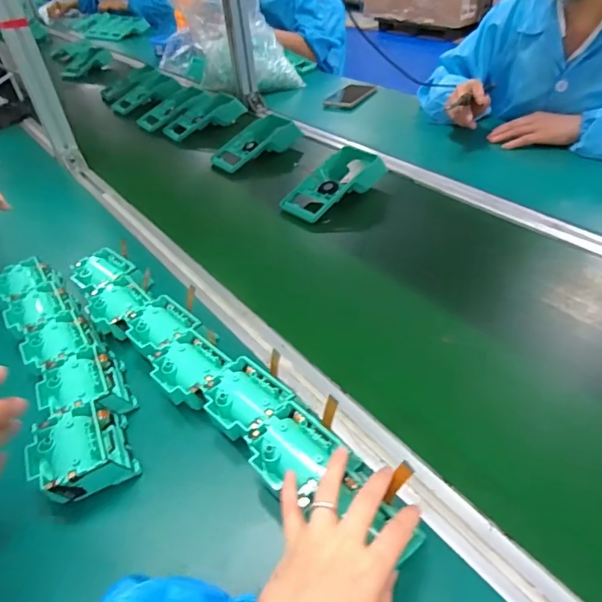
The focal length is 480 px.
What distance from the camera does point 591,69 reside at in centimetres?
83.9

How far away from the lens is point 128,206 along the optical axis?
820 millimetres

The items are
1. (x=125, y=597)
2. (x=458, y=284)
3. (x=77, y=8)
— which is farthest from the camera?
(x=77, y=8)

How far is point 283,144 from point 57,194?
493 mm

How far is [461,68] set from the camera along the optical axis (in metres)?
1.032

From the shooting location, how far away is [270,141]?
3.060 feet

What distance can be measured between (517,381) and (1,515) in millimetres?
646

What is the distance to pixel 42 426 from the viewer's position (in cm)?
42.9

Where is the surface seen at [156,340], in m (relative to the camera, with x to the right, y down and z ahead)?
(-0.153, 0.041, 0.503)

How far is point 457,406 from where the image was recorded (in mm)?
745

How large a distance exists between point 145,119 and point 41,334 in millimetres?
764

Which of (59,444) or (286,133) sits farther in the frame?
(286,133)

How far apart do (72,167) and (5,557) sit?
0.751 metres

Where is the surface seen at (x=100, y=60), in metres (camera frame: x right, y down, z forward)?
(-0.649, -0.780, 1.541)

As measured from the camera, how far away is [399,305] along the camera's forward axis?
2.567ft

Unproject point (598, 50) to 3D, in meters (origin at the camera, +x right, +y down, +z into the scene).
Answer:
(0.514, -0.433, 0.822)

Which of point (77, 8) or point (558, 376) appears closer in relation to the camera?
point (558, 376)

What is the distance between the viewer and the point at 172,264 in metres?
0.652

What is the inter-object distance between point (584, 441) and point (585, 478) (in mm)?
49

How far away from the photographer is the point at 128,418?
0.476 m

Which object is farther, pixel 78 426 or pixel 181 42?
pixel 181 42

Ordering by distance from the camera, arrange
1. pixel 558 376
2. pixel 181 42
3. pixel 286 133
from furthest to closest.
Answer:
pixel 181 42 > pixel 286 133 > pixel 558 376

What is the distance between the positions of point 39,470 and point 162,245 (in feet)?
1.205
